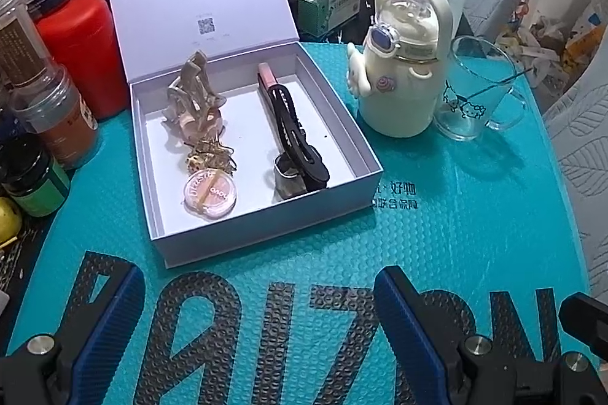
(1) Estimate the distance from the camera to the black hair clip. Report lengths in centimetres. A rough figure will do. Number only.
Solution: 36
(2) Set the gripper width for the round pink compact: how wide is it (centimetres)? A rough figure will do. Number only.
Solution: 6
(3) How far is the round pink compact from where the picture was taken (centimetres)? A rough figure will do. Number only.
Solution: 39
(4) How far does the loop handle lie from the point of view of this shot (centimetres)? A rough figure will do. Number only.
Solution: 29
